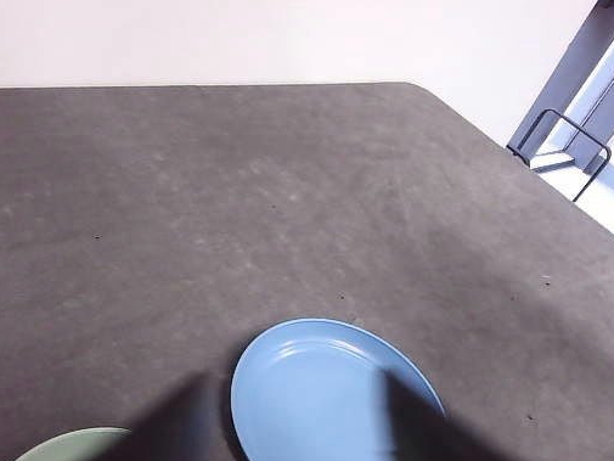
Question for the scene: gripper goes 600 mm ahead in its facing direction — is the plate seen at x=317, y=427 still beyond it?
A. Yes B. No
B.
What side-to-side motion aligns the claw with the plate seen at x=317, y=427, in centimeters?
Right 1.8 cm
